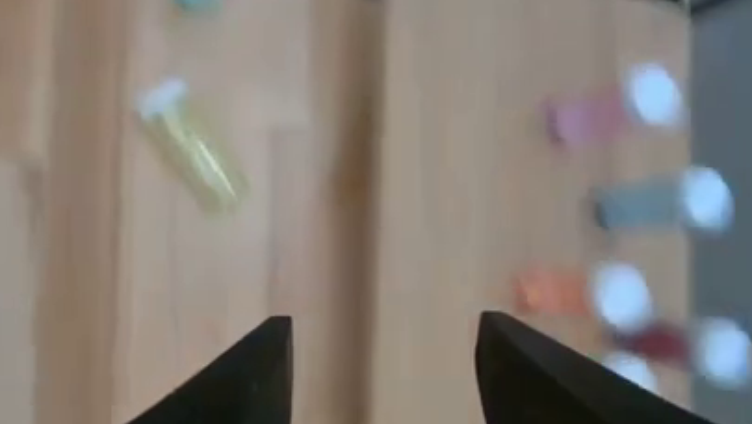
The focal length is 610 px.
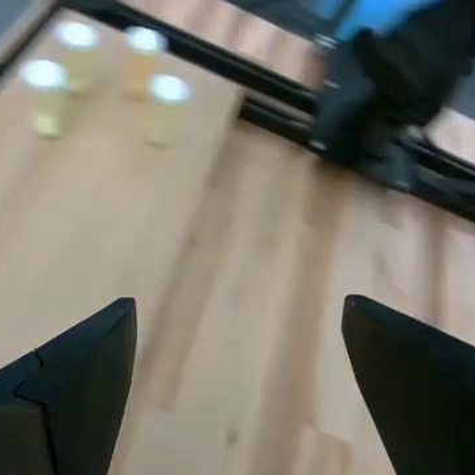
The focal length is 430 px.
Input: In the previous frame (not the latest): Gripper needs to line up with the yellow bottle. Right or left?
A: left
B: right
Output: A
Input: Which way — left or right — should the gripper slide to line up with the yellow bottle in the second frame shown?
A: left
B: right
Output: A
